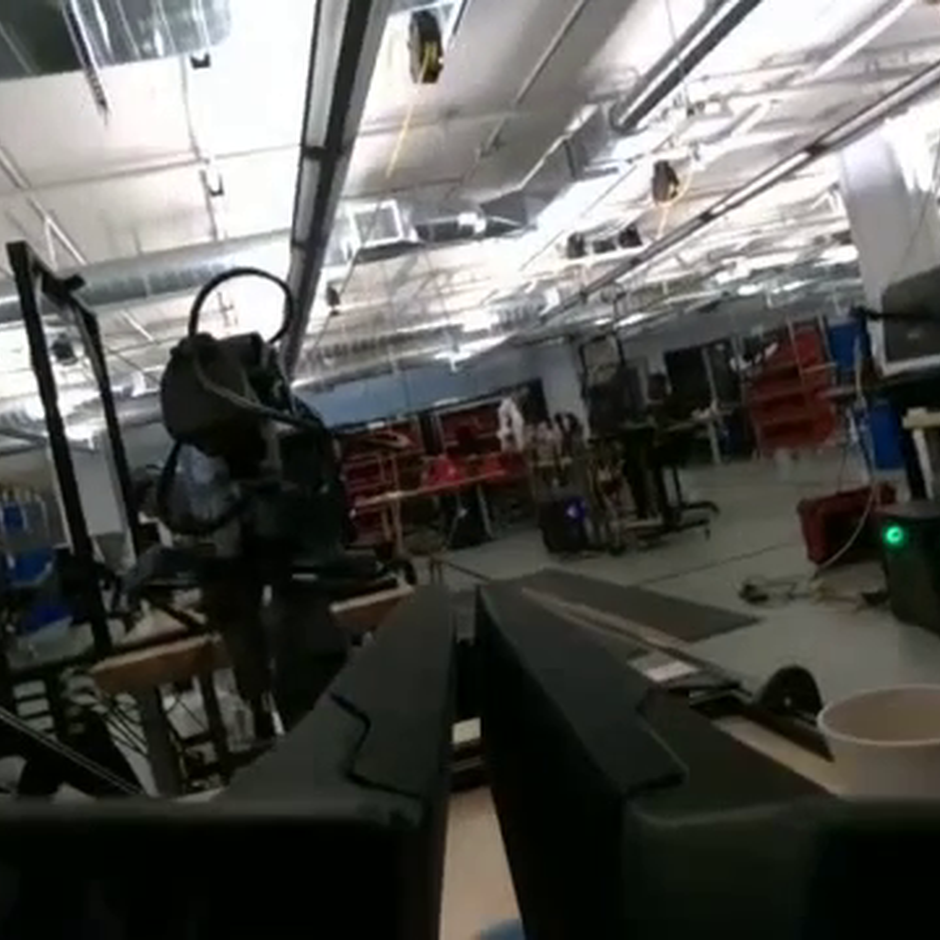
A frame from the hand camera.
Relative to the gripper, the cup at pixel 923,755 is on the right.
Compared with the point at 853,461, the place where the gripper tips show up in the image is lower.
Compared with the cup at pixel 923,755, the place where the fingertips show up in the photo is higher.
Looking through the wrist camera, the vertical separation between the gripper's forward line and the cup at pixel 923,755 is 21.9 centimeters down.
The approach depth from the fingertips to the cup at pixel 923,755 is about 23.9 centimeters.
